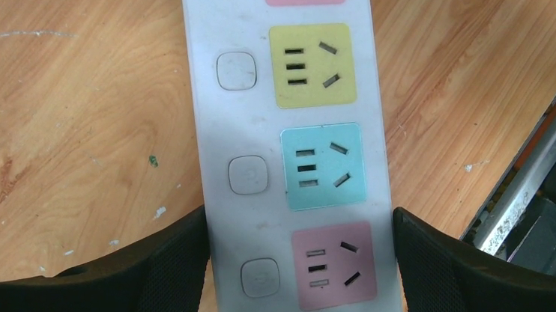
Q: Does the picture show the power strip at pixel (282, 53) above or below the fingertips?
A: Above
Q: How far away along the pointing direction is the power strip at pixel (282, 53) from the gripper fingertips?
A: Approximately 3.5 centimeters
